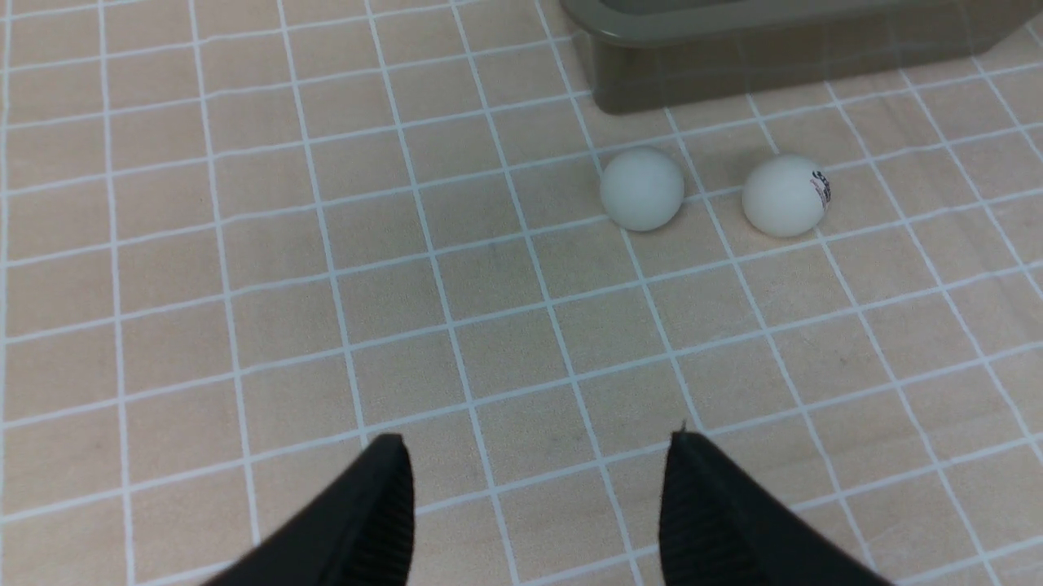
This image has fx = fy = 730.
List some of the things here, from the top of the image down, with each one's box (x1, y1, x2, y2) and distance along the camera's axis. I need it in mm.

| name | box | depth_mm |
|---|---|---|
| gray plastic container | [561, 0, 1043, 113] | 335 |
| white golf ball | [600, 146, 685, 231] | 337 |
| white golf ball | [742, 155, 832, 238] | 338 |

